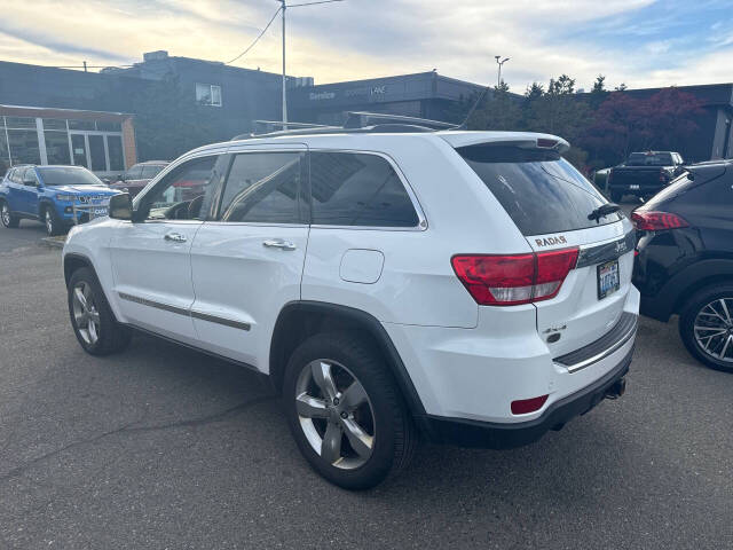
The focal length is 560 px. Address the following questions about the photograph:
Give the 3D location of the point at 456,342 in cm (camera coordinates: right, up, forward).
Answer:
(39, -29, 243)

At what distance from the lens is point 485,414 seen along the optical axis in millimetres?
2449

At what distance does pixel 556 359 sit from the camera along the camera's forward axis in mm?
2533

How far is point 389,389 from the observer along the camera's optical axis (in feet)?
8.79

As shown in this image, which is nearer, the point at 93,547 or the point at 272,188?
the point at 93,547

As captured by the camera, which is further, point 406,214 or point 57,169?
point 57,169

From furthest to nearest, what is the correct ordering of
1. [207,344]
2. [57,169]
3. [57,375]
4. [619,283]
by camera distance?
[57,169], [57,375], [207,344], [619,283]

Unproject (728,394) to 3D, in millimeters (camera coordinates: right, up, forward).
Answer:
(2674, -883, 4113)

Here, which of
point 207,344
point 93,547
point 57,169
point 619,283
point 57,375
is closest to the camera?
point 93,547

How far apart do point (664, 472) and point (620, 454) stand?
25 centimetres

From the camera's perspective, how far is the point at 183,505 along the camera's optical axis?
2.85m

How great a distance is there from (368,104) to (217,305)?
40721 millimetres

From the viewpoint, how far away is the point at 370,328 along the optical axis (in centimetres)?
264

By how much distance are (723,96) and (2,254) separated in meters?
40.9

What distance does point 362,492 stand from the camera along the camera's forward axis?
9.66 ft

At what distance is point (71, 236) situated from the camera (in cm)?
501

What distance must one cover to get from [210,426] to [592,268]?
2562mm

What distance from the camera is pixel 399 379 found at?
261cm

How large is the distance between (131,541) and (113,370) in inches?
92.2

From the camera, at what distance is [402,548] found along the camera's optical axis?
255 cm

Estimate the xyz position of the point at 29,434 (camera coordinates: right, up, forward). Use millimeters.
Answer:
(-2165, -1026, 3580)

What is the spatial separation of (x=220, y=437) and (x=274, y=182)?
5.39 ft
